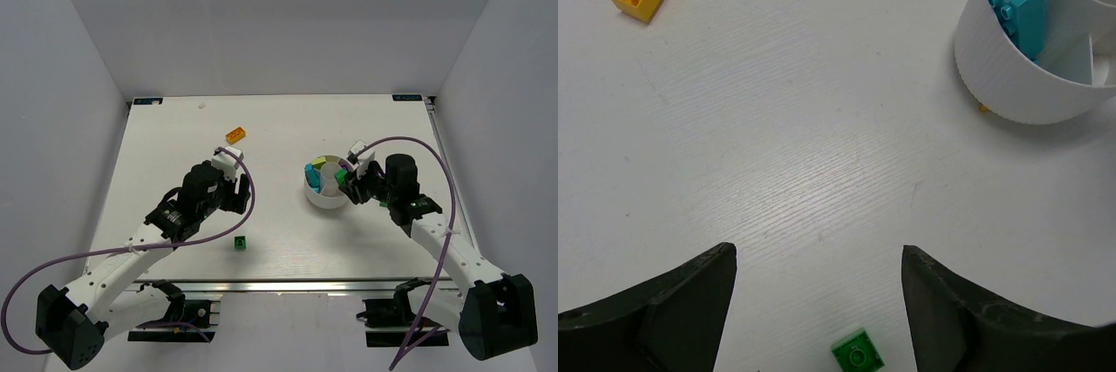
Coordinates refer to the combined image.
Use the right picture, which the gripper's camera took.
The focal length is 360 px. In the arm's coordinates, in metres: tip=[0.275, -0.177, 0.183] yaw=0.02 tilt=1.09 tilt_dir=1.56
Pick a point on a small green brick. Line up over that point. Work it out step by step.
Small green brick: at (857, 356)
Spot straight below the gripper: (814, 269)
Offset right in the picture ≈ 0.036 m
Offset up in the picture ≈ -0.070 m
Picture right, in the arm's axes = (cos(yaw), sin(yaw)) = (cos(0.02), sin(0.02)) = (1.000, 0.020)
Picture up, in the arm's axes = (-sin(yaw), cos(yaw)) = (-0.020, 1.000)
Move = offset right × picture right + offset up × picture up = 0.036 × (1.000, 0.020) + (-0.070) × (-0.020, 1.000) = (0.037, -0.069) m
Target = tip + move = (0.275, -0.177) + (0.037, -0.069) = (0.312, -0.246) m
Distance to move = √(0.037² + (-0.069)²) = 0.078 m
Lined up before the move (within 0.02 m)? 0.078 ≥ 0.02, so no
